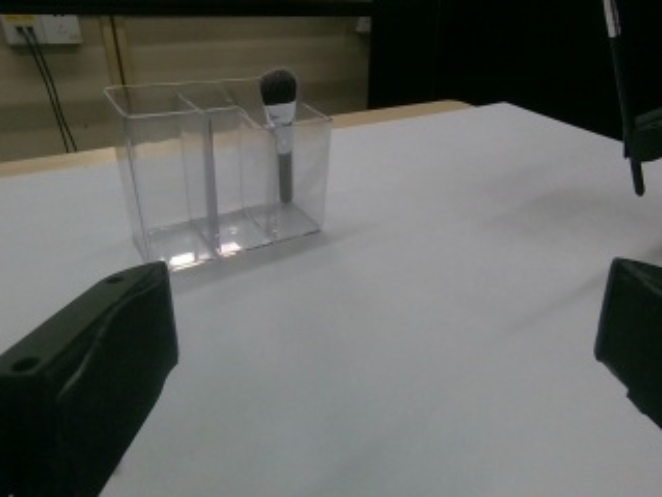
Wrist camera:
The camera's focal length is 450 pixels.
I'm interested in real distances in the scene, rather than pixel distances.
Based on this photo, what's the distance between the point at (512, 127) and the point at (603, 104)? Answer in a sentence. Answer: The distance is about 644 millimeters.
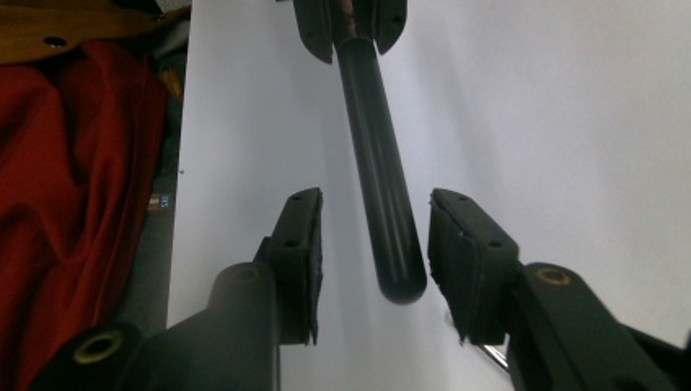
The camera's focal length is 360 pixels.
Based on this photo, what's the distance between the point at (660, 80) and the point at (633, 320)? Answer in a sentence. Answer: The distance is about 108 millimeters.
